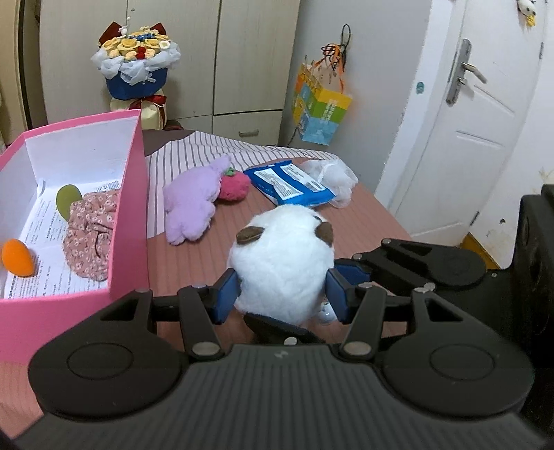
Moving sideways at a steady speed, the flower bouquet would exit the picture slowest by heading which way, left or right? right
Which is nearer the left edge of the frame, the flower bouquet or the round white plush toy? the flower bouquet
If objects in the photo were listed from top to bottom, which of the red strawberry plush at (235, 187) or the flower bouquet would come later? the red strawberry plush
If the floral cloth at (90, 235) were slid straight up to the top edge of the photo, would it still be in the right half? no
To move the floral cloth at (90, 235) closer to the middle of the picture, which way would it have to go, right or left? right
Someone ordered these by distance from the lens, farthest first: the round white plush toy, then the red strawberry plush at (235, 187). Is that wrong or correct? wrong
